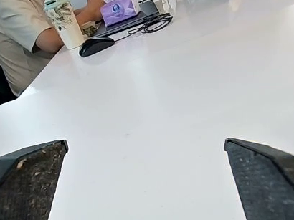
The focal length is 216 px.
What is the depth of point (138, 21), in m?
0.701
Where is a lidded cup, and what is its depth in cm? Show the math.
Pixel: (62, 21)
Edge pixels: (54, 27), (75, 16)
Size in pixels = √((75 − 54)² + (27 − 16)²) = 24 px
Physical size ≈ 7.4 cm
Distance = focal length × physical size ÷ size in pixels = 216 × 7.4 ÷ 24 = 66.6 cm
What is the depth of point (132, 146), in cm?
24.2
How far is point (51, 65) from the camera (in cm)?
67.0
